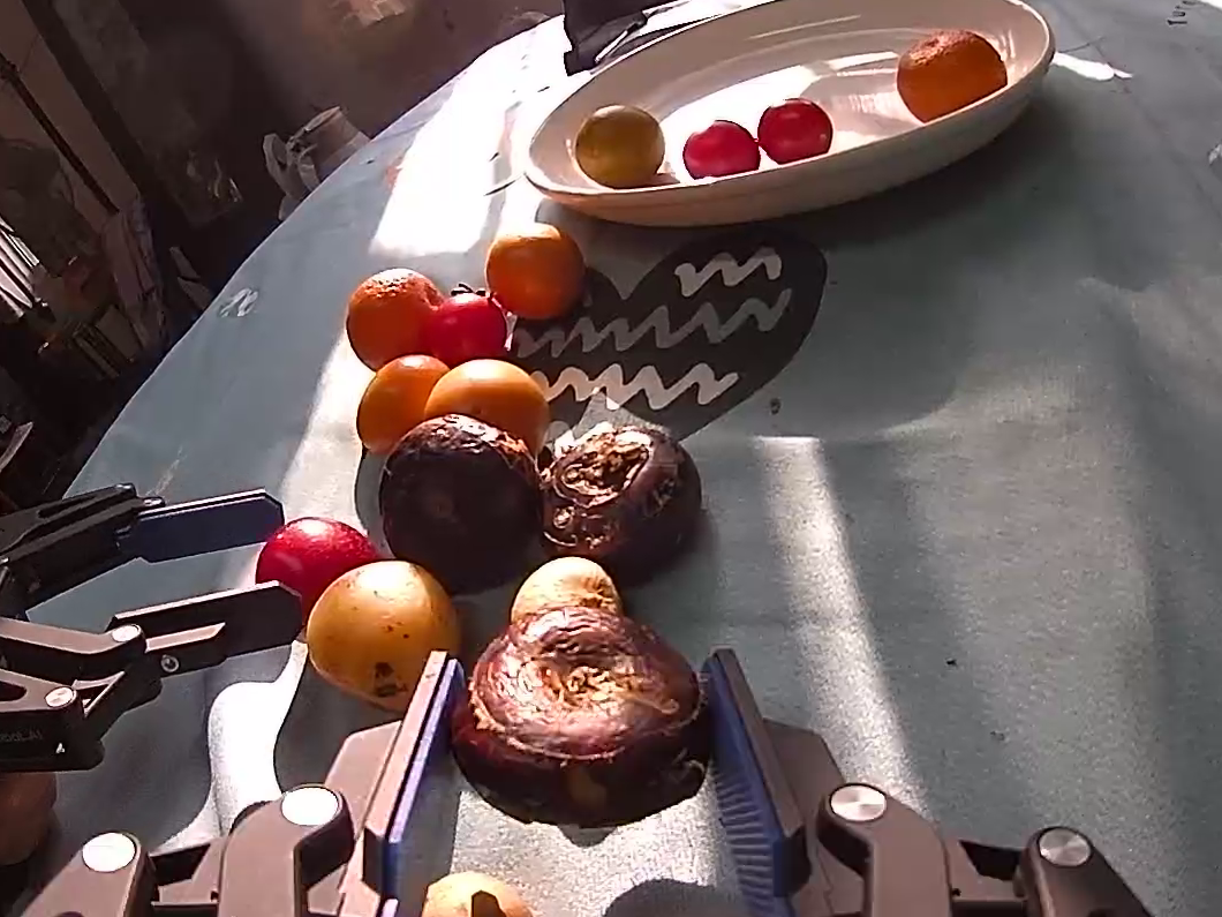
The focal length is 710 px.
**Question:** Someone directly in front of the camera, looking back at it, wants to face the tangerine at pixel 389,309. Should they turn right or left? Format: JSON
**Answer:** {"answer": "right"}

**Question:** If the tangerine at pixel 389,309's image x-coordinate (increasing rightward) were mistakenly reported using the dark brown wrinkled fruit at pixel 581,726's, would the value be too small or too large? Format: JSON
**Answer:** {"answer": "too large"}

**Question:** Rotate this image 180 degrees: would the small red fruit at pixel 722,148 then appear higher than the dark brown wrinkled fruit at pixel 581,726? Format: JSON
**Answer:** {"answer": "no"}

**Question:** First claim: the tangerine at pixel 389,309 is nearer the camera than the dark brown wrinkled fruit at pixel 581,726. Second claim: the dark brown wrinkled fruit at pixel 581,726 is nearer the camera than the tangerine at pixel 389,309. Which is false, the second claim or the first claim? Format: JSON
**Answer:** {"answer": "the first claim"}

